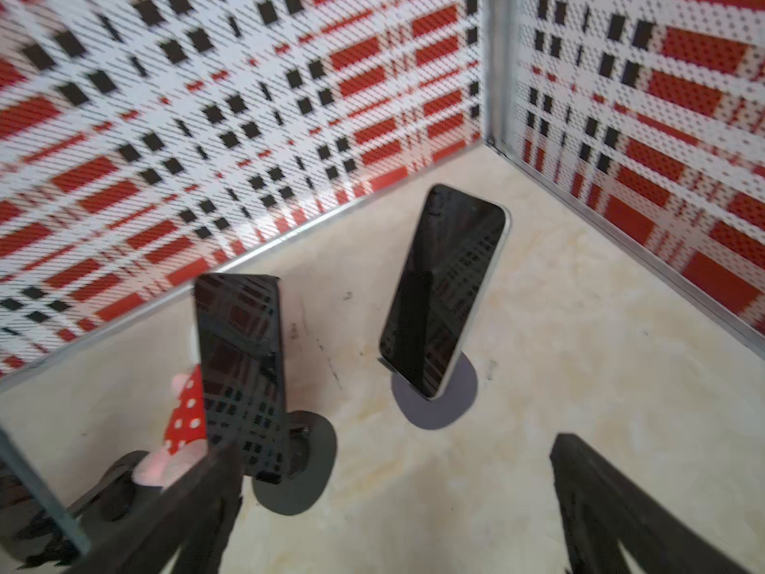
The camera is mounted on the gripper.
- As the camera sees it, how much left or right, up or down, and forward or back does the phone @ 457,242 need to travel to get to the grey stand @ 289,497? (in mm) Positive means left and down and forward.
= [141, 209, 64]
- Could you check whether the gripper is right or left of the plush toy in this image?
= right
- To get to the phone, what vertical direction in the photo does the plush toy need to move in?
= up
